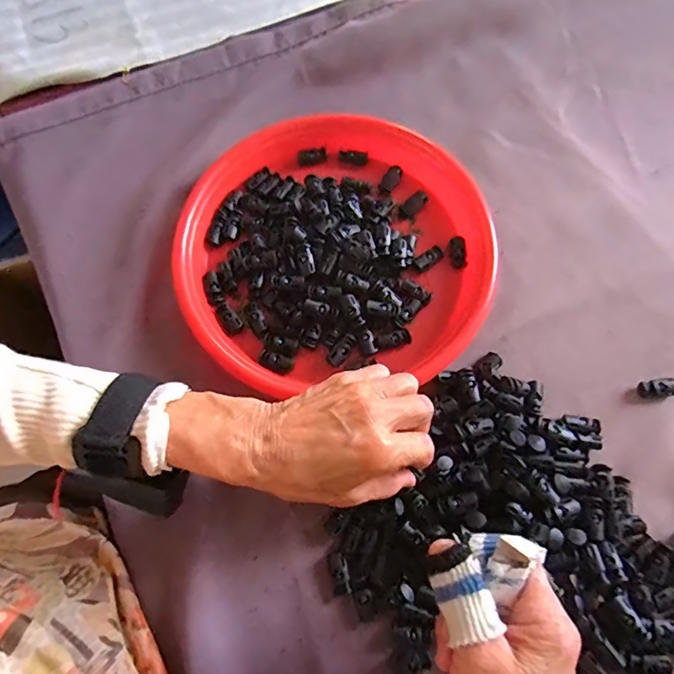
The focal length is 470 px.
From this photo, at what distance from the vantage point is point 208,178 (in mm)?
408

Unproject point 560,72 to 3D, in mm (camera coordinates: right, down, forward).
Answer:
(220, -261, 468)

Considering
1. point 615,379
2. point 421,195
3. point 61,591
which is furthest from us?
point 421,195

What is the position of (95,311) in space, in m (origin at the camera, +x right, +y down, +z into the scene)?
(-0.203, -0.021, 0.400)

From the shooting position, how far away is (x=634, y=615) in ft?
1.001

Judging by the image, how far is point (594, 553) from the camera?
311 mm

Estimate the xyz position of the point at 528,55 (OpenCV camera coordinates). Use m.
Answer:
(0.189, -0.279, 0.469)

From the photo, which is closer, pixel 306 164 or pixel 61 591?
pixel 61 591

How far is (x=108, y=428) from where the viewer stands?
25.4 centimetres

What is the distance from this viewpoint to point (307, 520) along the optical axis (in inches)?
13.57

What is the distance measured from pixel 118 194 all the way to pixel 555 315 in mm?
390

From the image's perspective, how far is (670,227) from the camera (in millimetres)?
412

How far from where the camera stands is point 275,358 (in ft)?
1.229

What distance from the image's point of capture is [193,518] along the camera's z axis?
13.64 inches

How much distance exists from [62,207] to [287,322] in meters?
0.229

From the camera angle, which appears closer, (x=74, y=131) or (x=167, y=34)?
(x=74, y=131)

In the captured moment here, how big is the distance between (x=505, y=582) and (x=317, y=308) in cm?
22.4

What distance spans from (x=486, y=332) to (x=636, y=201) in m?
0.191

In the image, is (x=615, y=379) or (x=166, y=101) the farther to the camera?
(x=166, y=101)

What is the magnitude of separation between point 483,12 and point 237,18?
25.3cm

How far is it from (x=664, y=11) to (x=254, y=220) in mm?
471

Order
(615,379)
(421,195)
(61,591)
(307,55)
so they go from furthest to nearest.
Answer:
(307,55), (421,195), (615,379), (61,591)

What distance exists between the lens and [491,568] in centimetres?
23.5
